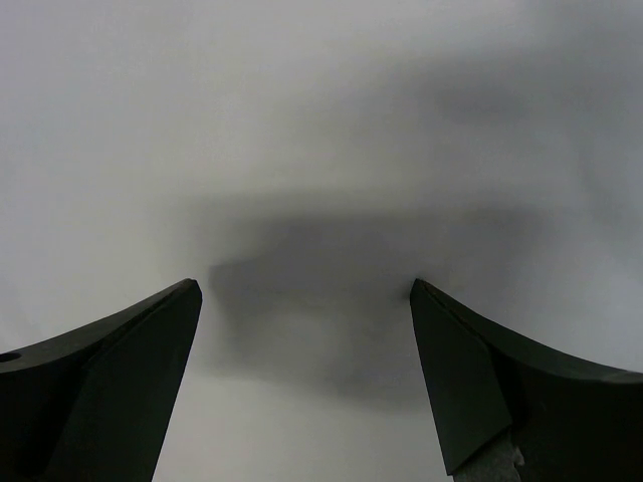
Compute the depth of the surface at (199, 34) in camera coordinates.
around 5 in
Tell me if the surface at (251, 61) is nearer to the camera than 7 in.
yes
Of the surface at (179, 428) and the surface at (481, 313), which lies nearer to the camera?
the surface at (481, 313)
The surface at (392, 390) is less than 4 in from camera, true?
no
